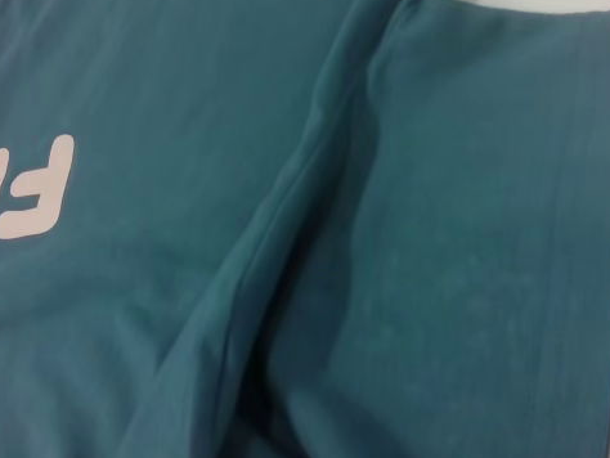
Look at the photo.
<question>Taking the point at (604, 218) as the reference, how far behind it is the point at (144, 266) in depth, in inches?</question>
<answer>I'd say 2.6in.</answer>
<question>Work out how far the sleeve at (511, 243) is from the camera's viewpoint. Give it in inches.</question>
<answer>Approximately 9.4in.</answer>
<question>Tell me how far into the scene the point at (463, 447) sits, measured from the camera. Give it in inches.</question>
<answer>About 8.7in from the camera.</answer>
<question>Which is the closer of the two, the point at (85, 391) or the point at (133, 119)?</question>
<answer>Should be the point at (85, 391).</answer>
<question>The point at (188, 300) is how far from the camera, in inches?</question>
<answer>Around 11.1in.</answer>
